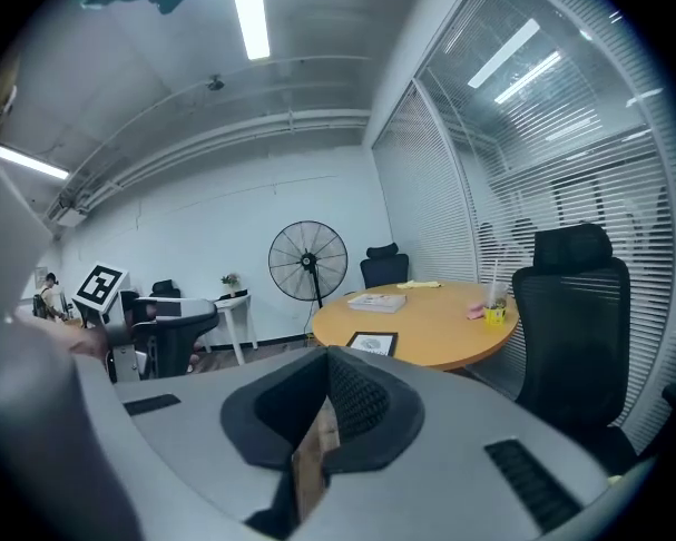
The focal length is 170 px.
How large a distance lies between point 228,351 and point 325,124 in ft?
10.775

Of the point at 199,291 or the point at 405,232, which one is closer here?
the point at 405,232

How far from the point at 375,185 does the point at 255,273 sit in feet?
6.391

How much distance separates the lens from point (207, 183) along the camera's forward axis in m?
1.863

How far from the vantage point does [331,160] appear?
210.3 centimetres

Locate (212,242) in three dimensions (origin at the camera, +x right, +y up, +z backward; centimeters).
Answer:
(-169.2, 37.0, -191.7)

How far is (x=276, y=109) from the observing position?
63.72 inches

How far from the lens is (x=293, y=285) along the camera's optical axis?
5.356 ft

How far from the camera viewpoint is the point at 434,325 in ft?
1.796

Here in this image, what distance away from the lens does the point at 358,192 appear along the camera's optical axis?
2142 mm

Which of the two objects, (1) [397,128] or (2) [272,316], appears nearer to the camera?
(1) [397,128]

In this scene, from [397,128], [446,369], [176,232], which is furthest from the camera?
[176,232]

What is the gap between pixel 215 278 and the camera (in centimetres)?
194.1

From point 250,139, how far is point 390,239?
222.6 centimetres

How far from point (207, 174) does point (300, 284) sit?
2181 mm

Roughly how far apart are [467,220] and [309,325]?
2019 mm

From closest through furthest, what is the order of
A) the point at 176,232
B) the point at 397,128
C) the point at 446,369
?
the point at 446,369, the point at 397,128, the point at 176,232

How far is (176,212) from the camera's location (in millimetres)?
1801

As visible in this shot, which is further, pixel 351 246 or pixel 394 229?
pixel 351 246

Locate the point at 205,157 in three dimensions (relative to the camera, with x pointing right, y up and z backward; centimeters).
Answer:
(-201.4, 171.5, -182.7)

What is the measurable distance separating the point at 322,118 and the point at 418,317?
2388 mm

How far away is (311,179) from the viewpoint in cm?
207.9

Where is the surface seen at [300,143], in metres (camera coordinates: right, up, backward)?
(-0.535, 1.849, -2.036)
